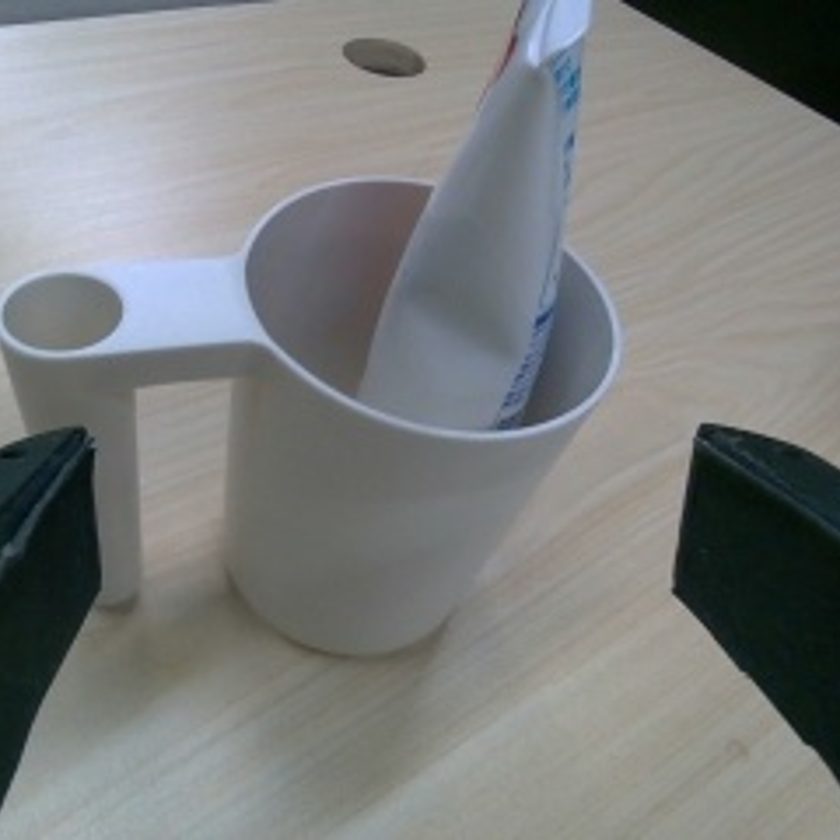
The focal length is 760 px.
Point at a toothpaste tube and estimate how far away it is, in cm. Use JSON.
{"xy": [470, 295], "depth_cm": 13.3}
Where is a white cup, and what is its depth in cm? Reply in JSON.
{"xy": [372, 498], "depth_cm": 14.3}
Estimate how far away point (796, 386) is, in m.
0.297
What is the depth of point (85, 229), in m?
0.297
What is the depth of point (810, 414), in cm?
28.9
